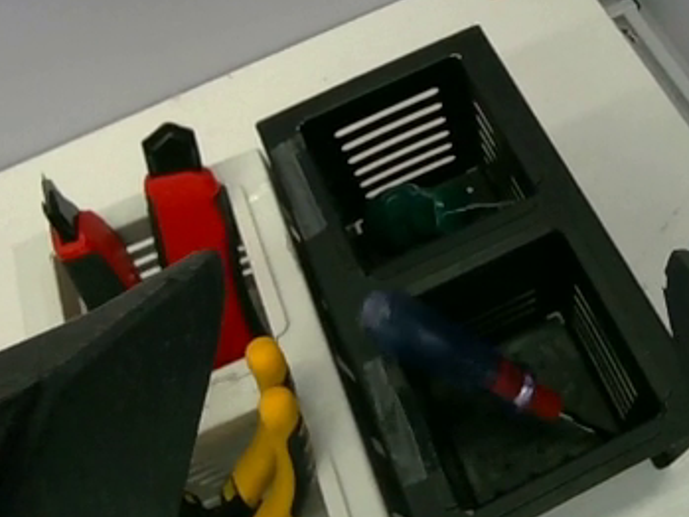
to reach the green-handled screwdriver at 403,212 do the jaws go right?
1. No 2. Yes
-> 1.
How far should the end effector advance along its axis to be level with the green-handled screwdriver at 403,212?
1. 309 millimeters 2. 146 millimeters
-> 2.
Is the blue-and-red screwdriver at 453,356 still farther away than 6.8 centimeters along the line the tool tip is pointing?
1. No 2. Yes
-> 1.
